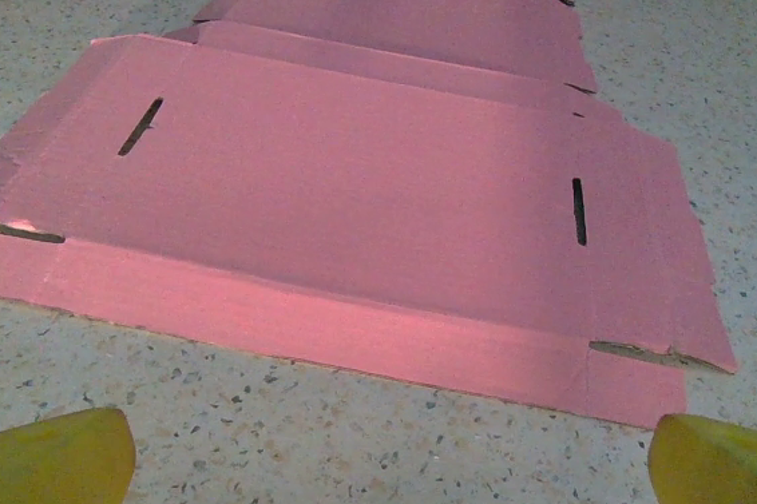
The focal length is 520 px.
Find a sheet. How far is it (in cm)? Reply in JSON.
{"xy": [355, 198], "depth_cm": 22.6}
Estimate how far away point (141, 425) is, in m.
0.157
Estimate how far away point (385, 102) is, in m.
0.264
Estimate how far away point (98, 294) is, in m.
0.182
